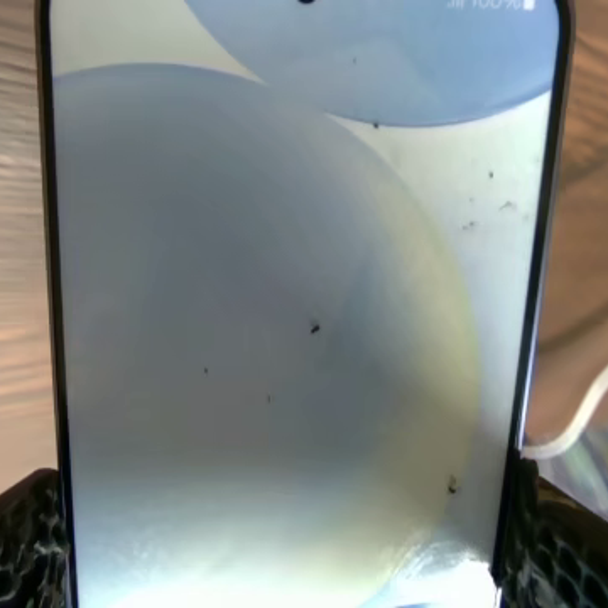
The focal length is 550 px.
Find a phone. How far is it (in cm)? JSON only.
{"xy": [301, 144], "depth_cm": 7.4}
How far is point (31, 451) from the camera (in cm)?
29.0
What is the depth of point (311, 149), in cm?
7.4
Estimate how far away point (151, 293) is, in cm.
7.9
